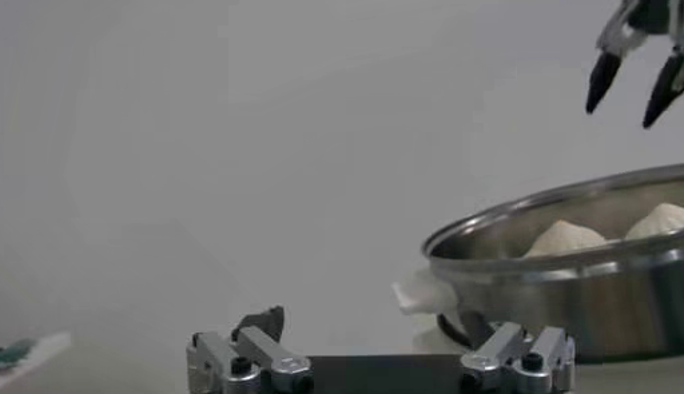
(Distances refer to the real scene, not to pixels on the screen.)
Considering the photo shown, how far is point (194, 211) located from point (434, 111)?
1.335 ft

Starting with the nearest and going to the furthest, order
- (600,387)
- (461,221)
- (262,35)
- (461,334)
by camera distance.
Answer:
(600,387) < (461,334) < (461,221) < (262,35)

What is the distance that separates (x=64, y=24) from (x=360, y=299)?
622 millimetres

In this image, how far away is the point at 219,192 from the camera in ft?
2.266

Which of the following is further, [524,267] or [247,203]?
[247,203]

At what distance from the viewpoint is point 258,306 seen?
2.293 feet

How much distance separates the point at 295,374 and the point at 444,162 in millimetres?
575

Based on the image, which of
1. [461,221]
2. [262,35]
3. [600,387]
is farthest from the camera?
[262,35]

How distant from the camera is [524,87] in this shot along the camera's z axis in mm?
683

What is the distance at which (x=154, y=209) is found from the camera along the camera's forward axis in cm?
69.2

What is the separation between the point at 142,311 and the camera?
70.0 cm

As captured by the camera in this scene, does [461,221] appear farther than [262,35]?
No

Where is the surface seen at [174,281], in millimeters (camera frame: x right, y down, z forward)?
(-267, 134, 697)

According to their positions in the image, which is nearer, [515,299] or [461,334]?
[515,299]

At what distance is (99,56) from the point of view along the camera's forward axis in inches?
26.84

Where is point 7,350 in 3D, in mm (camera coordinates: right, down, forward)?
(-404, 185, 526)

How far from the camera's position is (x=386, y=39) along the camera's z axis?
680 mm

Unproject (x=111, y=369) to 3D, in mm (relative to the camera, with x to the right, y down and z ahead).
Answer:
(-374, 279, 704)

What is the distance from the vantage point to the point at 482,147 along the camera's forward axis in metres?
0.687

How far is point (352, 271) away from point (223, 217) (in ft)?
0.721

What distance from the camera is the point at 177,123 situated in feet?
2.252

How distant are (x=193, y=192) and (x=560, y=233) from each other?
1.712ft

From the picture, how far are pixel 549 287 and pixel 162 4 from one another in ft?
2.198
